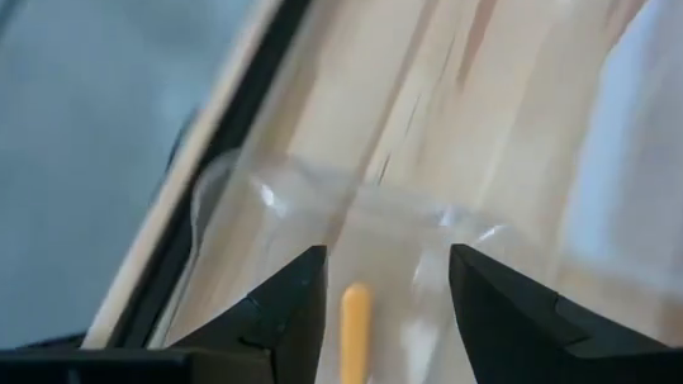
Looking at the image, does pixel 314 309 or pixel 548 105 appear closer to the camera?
pixel 314 309

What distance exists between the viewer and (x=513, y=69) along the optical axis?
0.322 m

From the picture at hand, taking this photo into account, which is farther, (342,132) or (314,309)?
(342,132)

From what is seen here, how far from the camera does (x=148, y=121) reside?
1.336 meters

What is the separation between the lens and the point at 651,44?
31.3 cm

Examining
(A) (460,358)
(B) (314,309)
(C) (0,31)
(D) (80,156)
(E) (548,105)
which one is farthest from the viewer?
(C) (0,31)

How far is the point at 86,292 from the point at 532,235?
4.355 feet

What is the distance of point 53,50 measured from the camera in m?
1.414

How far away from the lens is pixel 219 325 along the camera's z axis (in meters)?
0.065

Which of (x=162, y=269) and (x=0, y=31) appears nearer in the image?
(x=162, y=269)

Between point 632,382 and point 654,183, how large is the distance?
12.49 inches

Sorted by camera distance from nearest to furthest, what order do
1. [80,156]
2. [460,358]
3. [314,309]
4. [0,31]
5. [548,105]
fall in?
[314,309]
[460,358]
[548,105]
[80,156]
[0,31]

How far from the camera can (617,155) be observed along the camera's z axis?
11.77 inches

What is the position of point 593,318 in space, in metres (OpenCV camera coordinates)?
(0.041, 0.021, 0.065)

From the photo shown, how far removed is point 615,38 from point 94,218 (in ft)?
4.560

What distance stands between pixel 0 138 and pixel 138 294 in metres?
1.464

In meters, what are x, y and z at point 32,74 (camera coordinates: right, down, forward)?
(-1.039, -0.396, 1.402)

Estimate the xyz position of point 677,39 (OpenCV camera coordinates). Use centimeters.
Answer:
(26.6, -12.0, 31.3)

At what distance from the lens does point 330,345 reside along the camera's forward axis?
28.6 cm

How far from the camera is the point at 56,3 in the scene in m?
1.452

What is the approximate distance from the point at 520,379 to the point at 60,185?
1547 mm

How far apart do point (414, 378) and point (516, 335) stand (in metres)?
0.233

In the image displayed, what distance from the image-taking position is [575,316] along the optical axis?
0.214ft
